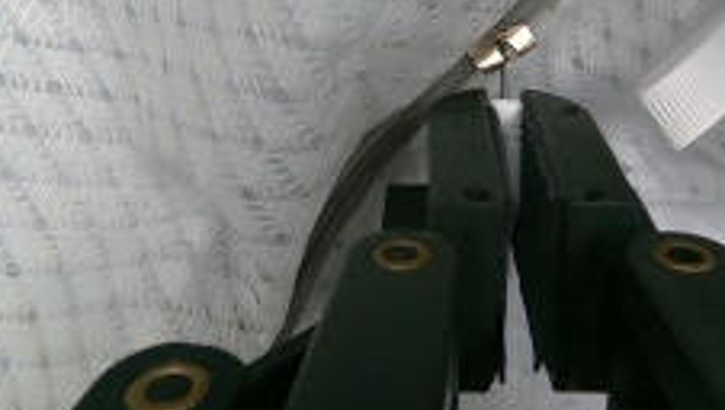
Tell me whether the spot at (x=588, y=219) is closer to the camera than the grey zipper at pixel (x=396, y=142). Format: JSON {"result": true}
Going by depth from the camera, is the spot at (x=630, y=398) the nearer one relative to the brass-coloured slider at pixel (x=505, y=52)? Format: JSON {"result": true}
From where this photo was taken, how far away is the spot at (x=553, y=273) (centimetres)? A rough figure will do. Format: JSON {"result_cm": 7}
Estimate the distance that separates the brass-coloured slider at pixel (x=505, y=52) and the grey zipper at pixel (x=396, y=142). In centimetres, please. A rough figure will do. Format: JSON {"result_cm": 2}
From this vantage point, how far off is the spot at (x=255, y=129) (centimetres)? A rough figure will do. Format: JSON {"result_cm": 10}
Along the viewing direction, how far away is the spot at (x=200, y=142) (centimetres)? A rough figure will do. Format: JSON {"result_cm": 11}
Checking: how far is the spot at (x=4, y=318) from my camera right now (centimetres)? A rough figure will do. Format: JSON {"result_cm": 11}
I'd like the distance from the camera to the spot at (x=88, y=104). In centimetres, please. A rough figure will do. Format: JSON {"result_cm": 11}
